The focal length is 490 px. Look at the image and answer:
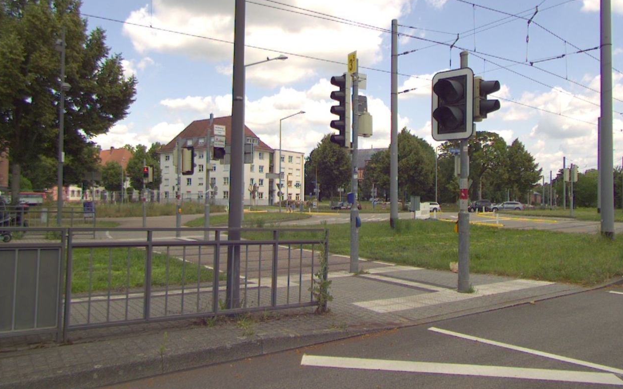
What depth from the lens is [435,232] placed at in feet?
55.7

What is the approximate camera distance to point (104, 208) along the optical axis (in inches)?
1440

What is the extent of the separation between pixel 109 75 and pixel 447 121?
955 inches

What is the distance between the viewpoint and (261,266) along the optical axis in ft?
31.8

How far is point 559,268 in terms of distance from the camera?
876 cm

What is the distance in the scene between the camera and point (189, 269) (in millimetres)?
8627

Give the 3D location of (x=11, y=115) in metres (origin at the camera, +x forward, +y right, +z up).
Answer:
(24.15, -15.09, 3.80)

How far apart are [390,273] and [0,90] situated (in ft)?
67.4

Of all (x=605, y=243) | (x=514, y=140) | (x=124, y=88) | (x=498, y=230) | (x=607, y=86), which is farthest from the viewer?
(x=514, y=140)

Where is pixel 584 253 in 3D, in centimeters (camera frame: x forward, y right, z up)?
(978, 530, -110)

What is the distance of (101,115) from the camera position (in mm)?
27430

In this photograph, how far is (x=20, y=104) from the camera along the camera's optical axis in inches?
973

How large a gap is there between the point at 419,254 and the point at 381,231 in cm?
698

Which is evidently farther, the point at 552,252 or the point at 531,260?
the point at 552,252

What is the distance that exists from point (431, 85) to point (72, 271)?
677 centimetres

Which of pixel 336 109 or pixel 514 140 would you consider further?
pixel 514 140

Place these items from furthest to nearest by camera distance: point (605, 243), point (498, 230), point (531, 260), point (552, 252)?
point (498, 230)
point (605, 243)
point (552, 252)
point (531, 260)

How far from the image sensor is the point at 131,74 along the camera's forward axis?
25.3 m

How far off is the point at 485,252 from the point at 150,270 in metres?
7.84

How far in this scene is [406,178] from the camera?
7799 centimetres

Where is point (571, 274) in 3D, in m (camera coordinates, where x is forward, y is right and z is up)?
(8.44, 4.35, -1.29)

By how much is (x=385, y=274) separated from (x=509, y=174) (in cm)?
7732
